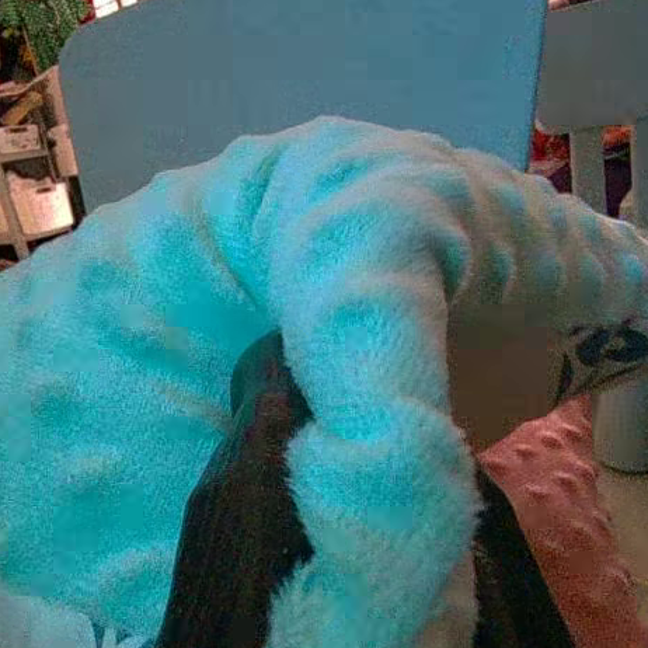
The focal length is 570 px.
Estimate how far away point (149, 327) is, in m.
0.11
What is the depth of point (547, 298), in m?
0.14
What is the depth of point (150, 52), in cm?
42.8
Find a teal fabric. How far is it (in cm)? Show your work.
Location: (32, 428)
Opposite edges: (102, 623), (335, 119)
Size in pixels = √((335 − 102)² + (623 − 119)²) = 555 px
Real size ≈ 10.0 cm
Distance from the camera = focal length × real size / size in pixels = 570 × 10.0 / 555 = 10.3 cm
